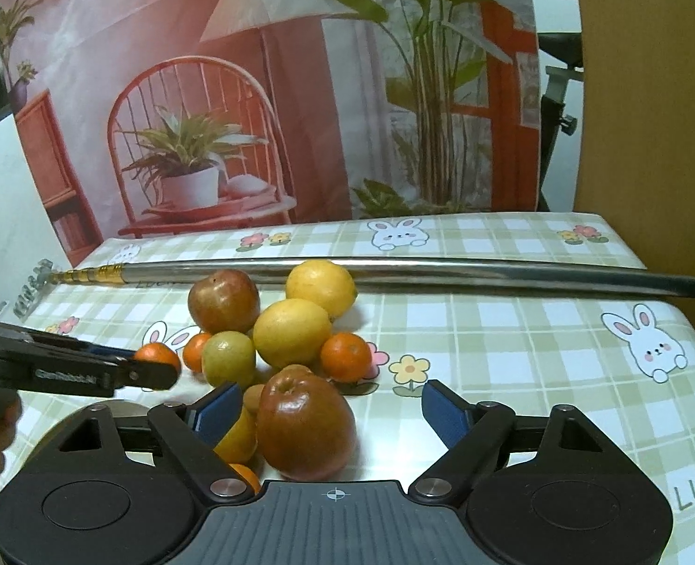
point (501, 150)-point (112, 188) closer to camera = point (501, 150)
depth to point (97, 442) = 0.068 m
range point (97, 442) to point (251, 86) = 0.642 m
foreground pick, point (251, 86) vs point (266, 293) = point (266, 293)
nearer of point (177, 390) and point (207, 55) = point (177, 390)
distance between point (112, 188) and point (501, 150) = 0.852 m
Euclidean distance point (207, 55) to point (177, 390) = 0.584 m
